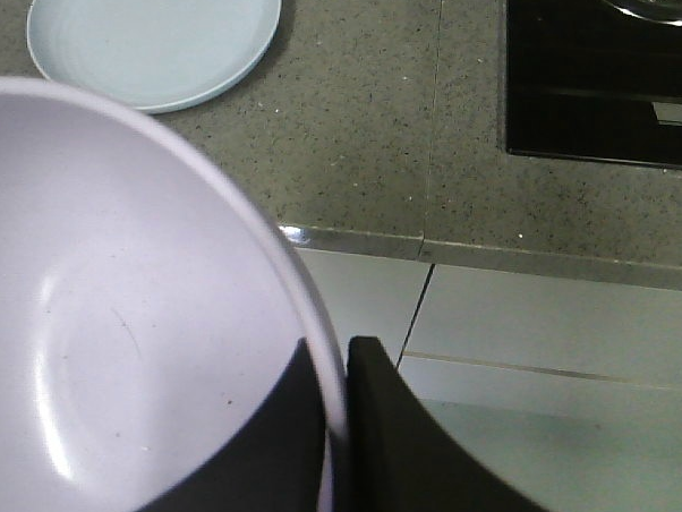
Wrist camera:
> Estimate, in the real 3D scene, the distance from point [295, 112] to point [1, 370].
37.5cm
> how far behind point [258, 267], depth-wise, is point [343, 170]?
32.9cm
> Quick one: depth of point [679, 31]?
53.1cm
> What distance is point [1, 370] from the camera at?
16.4cm
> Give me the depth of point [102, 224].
15.7cm
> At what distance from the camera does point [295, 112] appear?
49.8cm
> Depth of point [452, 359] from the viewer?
80.1cm
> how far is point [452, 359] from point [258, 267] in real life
69.7cm
